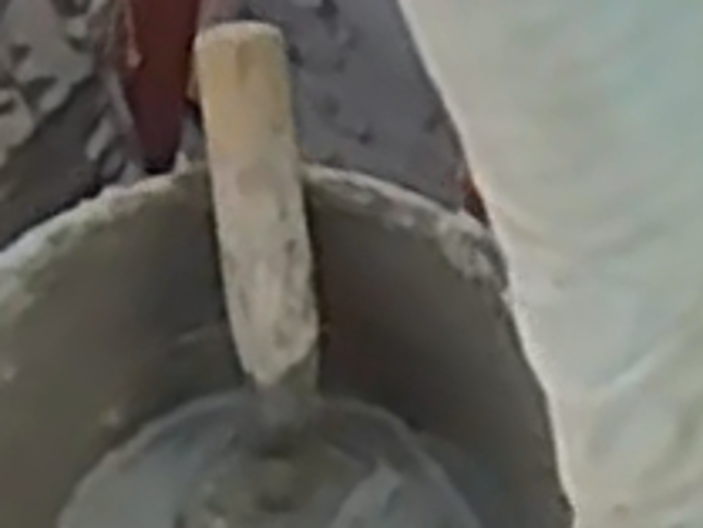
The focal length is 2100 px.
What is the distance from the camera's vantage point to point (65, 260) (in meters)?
0.78

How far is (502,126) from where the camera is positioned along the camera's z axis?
44.0 centimetres

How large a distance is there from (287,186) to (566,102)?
338 millimetres

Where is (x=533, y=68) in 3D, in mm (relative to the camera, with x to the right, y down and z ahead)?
(37, -39, 425)

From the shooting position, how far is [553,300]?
0.45 metres

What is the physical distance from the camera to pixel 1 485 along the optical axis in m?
0.78

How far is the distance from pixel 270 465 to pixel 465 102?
38.3cm

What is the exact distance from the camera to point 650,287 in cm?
44.5

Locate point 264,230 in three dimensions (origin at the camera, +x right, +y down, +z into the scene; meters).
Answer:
(-0.030, -0.012, 0.755)

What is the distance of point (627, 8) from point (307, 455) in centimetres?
42.2

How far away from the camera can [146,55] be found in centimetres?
267.3

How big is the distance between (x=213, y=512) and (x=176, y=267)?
0.09 metres

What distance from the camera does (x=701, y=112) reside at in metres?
0.43

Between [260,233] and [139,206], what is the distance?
0.188ft

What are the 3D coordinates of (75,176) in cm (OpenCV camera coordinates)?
(-32.1, -10.2, 254.1)

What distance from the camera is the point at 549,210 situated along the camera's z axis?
0.44m

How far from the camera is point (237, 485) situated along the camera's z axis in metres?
0.81
